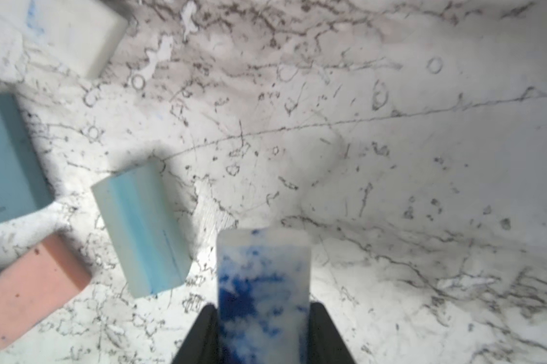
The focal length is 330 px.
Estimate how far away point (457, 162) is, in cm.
12.8
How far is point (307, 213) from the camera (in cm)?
13.3
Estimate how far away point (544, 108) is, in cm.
12.4
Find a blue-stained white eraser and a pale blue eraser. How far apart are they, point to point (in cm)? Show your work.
Blue-stained white eraser: pixel (265, 258), depth: about 8.1 cm
Pale blue eraser: pixel (142, 226), depth: about 12.1 cm
Gap across the image: about 4.6 cm
Depth gap = 12.1 - 8.1 = 4.0 cm
Distance = sqrt(gap across the image^2 + depth gap^2) = sqrt(4.6^2 + 4.0^2) = 6.1 cm
